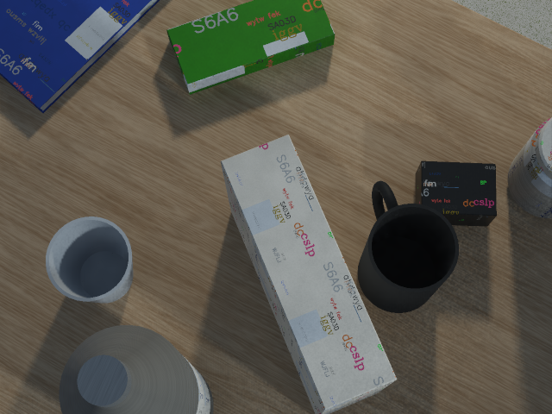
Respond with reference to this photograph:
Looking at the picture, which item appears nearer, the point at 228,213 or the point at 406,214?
the point at 406,214

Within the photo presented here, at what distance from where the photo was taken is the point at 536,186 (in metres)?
0.836

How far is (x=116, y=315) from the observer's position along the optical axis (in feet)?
2.888

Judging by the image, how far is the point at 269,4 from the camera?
3.067 feet

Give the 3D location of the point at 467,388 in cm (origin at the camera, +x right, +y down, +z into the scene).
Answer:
(17.6, 16.7, 86.0)

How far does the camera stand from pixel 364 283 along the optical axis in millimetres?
853

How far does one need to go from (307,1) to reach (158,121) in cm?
19.1

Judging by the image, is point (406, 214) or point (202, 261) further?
point (202, 261)

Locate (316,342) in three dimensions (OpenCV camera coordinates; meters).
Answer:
(0.031, 0.104, 0.714)

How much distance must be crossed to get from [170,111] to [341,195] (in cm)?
19.0

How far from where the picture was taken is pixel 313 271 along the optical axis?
728mm

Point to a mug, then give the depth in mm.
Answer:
(405, 254), 890 mm

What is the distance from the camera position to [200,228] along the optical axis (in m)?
0.902

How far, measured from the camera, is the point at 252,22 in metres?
0.930

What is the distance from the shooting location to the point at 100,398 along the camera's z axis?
0.555 m

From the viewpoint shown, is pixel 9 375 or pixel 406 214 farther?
pixel 9 375

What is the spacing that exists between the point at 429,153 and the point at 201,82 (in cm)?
23.5

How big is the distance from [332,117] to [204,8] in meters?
0.177

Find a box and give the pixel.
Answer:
[305, 277]
